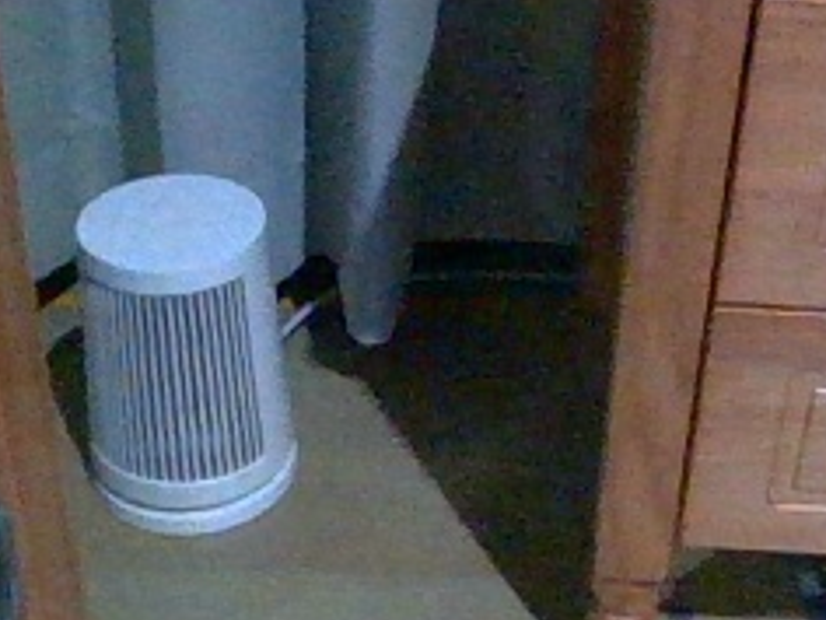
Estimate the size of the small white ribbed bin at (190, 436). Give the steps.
True span ≈ 22.6 cm
Edges: (170, 175), (200, 535)
Span in the image = √((200 − 170)² + (535 − 175)²) = 361 px
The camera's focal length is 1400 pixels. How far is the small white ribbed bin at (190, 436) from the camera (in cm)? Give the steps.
Depth = focal length × true span / span in the image = 1400 × 22.6 / 361 = 87.6 cm
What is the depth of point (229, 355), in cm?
83.6
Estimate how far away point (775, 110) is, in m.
0.57
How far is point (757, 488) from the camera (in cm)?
68.9
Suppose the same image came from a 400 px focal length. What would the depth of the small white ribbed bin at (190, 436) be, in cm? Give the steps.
Depth = focal length × true span / span in the image = 400 × 22.6 / 361 = 25.0 cm
